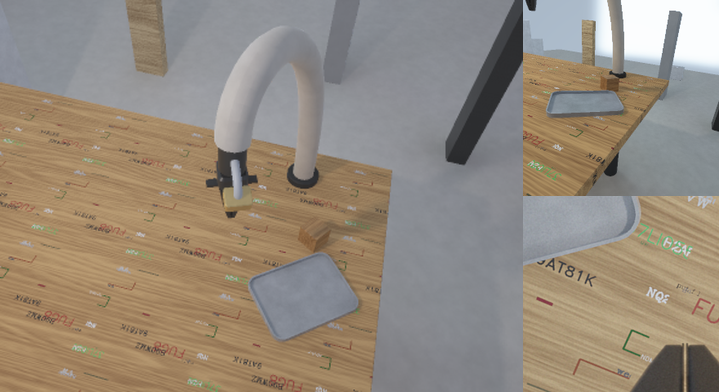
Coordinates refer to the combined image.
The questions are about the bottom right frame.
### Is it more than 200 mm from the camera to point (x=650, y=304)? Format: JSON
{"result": true}

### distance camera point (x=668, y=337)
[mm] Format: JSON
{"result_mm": 400}

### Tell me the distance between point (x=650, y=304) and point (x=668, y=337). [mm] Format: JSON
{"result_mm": 41}

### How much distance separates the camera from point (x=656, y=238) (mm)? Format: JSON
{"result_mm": 368}

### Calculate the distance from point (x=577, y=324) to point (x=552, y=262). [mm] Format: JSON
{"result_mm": 68}

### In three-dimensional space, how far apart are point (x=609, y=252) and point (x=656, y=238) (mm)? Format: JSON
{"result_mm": 47}

